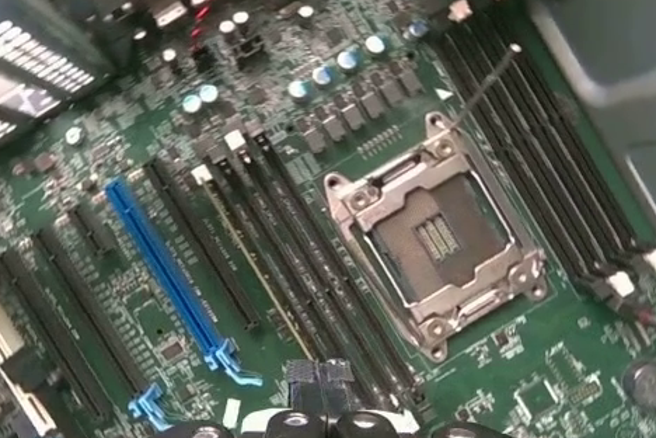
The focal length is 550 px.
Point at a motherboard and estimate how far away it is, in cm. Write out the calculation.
Position in the image: (351, 166)
Edges: (40, 437), (582, 112)
Apparent span = sqrt((582 - 40)^2 + (437 - 112)^2) = 632 px
Actual span ≈ 29.4 cm
Distance = focal length * actual span / apparent span = 550 * 29.4 / 632 = 25.6 cm
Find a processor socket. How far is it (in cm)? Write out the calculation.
Position in the image: (432, 225)
Edges: (392, 161), (484, 315)
Apparent span = sqrt((484 - 392)^2 + (315 - 161)^2) = 179 px
Actual span ≈ 8.4 cm
Distance = focal length * actual span / apparent span = 550 * 8.4 / 179 = 25.8 cm
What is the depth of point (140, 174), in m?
0.260
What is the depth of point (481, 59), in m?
0.257
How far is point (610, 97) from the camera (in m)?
0.247
